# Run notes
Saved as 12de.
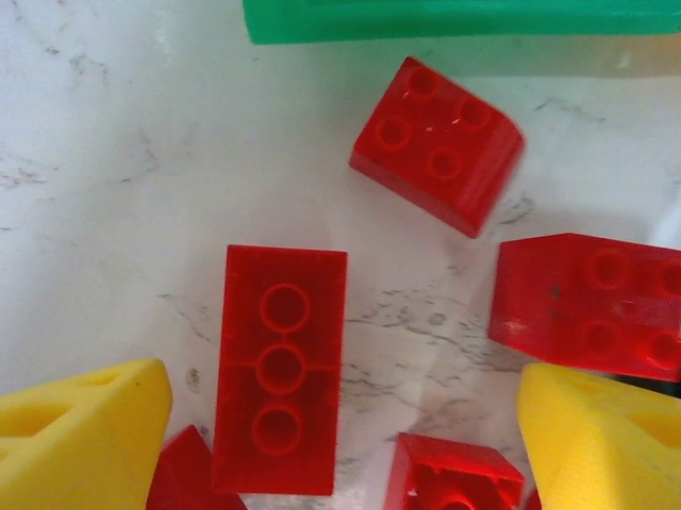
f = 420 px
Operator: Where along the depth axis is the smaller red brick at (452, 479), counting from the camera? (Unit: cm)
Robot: 11.1 cm
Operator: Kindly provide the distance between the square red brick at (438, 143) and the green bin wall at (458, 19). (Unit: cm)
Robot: 3.2 cm
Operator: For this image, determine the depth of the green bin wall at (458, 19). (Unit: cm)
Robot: 10.7 cm
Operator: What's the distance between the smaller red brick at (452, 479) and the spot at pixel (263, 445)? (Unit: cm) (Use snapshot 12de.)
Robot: 5.2 cm
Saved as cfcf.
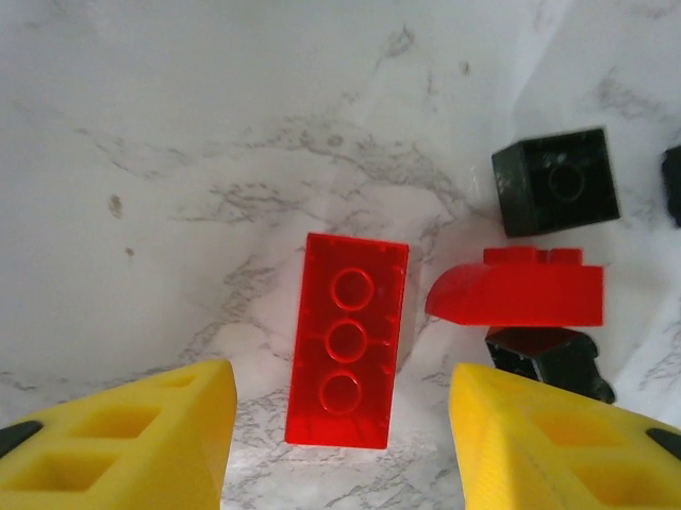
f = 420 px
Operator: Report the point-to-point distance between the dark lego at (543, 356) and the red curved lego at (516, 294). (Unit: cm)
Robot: 2.1 cm
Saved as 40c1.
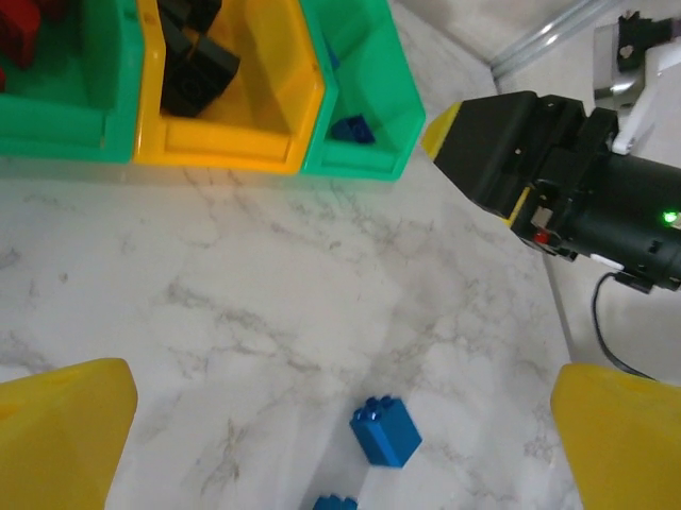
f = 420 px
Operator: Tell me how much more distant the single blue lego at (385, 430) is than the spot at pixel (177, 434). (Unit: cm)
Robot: 5.7 cm
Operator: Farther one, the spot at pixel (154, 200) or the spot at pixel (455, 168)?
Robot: the spot at pixel (154, 200)
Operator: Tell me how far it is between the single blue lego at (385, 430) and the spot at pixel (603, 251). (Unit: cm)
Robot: 18.3 cm
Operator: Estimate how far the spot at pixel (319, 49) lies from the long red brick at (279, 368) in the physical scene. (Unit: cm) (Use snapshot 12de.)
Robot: 10.0 cm
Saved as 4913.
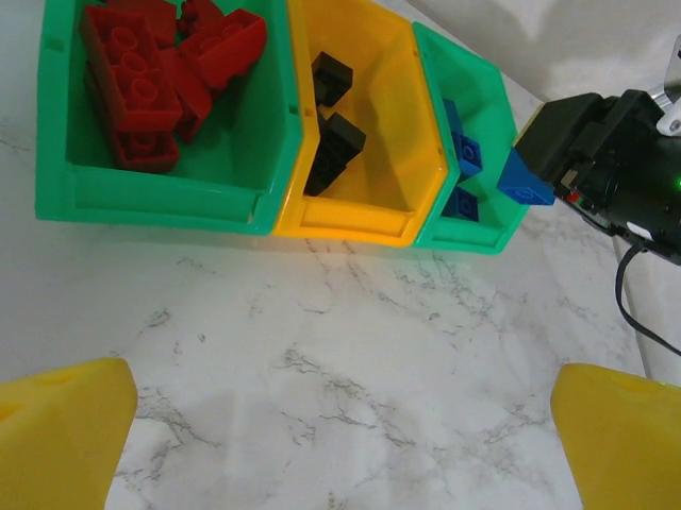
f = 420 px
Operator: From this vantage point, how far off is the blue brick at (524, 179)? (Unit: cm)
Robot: 28.9 cm
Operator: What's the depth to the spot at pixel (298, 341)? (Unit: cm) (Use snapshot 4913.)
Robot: 28.1 cm
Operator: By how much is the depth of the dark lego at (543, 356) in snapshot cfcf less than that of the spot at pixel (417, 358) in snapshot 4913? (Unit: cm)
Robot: 21.3 cm
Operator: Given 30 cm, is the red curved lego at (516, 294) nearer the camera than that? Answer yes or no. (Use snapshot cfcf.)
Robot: yes
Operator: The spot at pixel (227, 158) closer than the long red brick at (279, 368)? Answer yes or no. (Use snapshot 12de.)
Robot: no
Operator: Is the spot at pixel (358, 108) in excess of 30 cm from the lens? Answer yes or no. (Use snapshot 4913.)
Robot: yes
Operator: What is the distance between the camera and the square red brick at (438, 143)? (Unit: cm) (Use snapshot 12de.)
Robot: 11.5 cm
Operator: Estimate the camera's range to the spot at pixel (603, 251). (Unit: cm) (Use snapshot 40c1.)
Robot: 20.7 cm
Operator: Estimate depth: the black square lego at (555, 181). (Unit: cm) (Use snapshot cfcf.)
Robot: 13.6 cm
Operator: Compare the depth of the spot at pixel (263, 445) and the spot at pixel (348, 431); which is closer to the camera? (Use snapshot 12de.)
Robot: the spot at pixel (263, 445)
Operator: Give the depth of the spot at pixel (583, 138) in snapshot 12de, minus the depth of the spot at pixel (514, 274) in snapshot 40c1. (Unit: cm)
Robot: -42.0 cm
